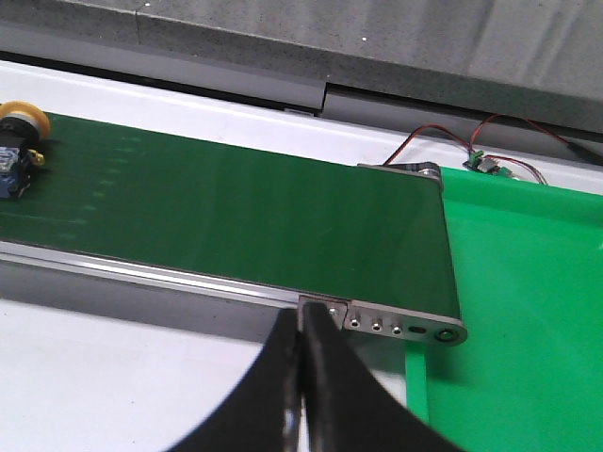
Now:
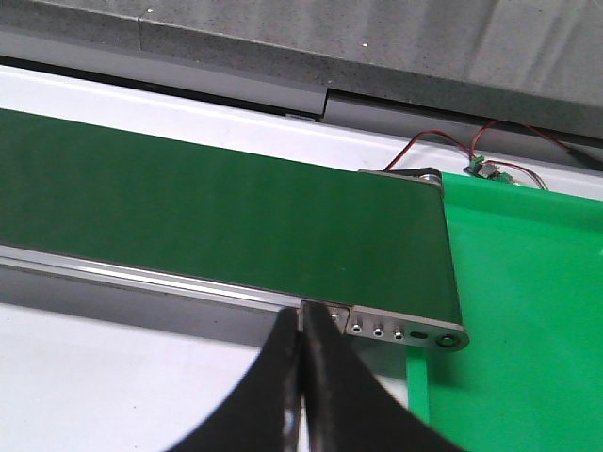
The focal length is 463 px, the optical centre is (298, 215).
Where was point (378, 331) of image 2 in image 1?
[376, 326]
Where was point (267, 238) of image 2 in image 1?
[265, 233]
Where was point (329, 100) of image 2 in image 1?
[328, 94]
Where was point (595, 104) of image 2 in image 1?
[595, 99]
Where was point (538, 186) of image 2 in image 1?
[537, 181]
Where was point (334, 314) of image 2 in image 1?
[332, 309]
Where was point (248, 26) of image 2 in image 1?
[246, 20]
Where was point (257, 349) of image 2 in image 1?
[257, 346]
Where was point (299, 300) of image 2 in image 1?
[297, 295]
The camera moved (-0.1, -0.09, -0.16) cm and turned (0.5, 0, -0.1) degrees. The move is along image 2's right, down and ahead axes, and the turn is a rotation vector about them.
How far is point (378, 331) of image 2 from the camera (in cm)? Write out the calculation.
Match in image 1: (376, 326)
Lens distortion: small
With the camera's turn undone = (376, 326) rotated by (-0.5, 0, 0.1) degrees = (376, 330)
Disparity in x = 376 − 378 = -2 px, too small to triangulate
Estimated depth ≈ 30.7 cm
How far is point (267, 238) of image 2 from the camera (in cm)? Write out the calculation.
Match in image 1: (265, 233)
Lens distortion: small
With the camera's turn undone = (265, 233) rotated by (-0.5, 0, 0.1) degrees = (265, 237)
Disparity in x = 265 − 267 = -2 px, too small to triangulate
Estimated depth ≈ 34.0 cm
